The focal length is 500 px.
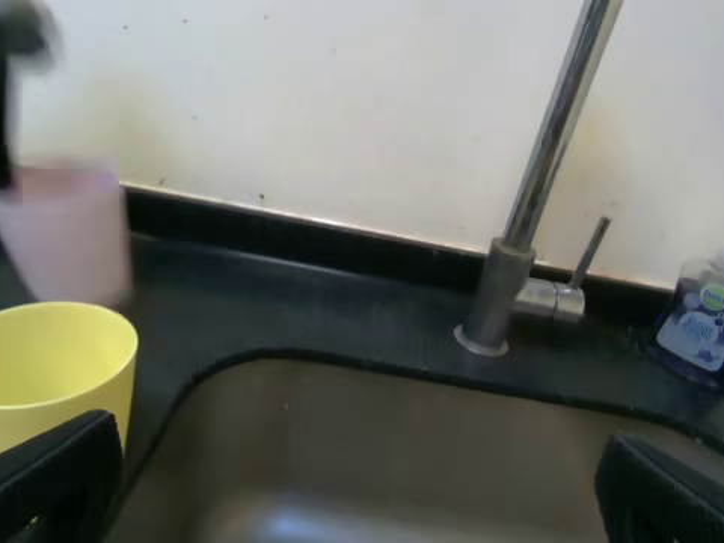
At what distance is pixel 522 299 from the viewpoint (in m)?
0.41

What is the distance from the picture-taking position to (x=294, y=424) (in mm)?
403

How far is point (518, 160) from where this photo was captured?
1.579 ft

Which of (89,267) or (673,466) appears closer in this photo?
(673,466)

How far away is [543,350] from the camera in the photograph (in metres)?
0.46

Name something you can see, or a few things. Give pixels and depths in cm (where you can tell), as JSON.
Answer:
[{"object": "pink cup", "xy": [68, 228], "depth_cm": 32.2}, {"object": "yellow cup", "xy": [29, 376]}, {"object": "soap bottle", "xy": [718, 308], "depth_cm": 43.9}]

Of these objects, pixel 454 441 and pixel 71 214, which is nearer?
pixel 71 214

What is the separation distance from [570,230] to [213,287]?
0.36 m

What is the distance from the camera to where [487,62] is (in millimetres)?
445

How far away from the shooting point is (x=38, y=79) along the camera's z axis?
18.02 inches

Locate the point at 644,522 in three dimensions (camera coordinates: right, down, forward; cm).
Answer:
(4.8, 4.2, 8.2)

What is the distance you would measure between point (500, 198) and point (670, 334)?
0.684ft

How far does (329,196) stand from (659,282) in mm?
369

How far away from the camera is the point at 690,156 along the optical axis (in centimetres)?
47.9

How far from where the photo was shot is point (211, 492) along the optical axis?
0.39 m

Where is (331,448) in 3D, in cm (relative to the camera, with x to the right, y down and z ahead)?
(-2.6, 15.1, 41.8)

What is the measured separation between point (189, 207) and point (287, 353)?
20.4 cm

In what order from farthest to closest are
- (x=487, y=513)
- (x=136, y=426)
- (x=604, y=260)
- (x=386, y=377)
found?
(x=604, y=260), (x=487, y=513), (x=386, y=377), (x=136, y=426)
